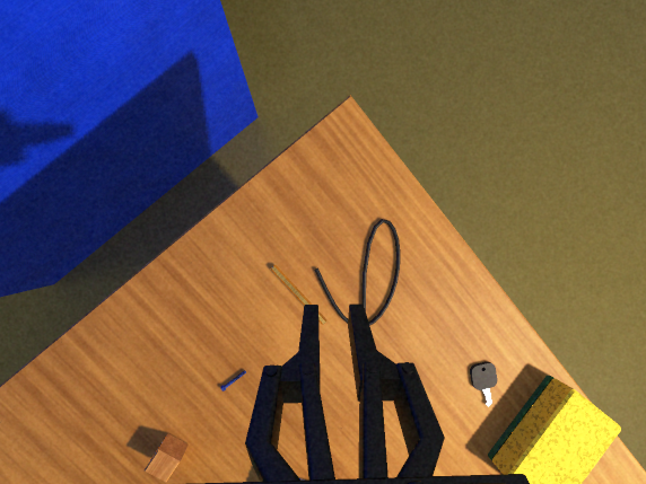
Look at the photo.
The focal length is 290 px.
> Seen from the camera, which is farther off, the cube located at <166, 458> or the key located at <483, 379>? Format: JSON
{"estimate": "key"}
> Which is at less depth: the sponge located at <555, 442> or the spot at <218, 8>? Format: JSON
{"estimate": "sponge located at <555, 442>"}
> Along the viewing direction, how far away is the bolt located at <225, 386> in inches? Format: JSON
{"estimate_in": 10.5}
> Who's closer to the camera, the spot at <516, 311> or the spot at <610, 411>? Format: JSON
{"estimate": "spot at <516, 311>"}
> What depth would a depth sensor at the camera report for the spot at <576, 326> in inches? Format: JSON
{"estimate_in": 38.9}
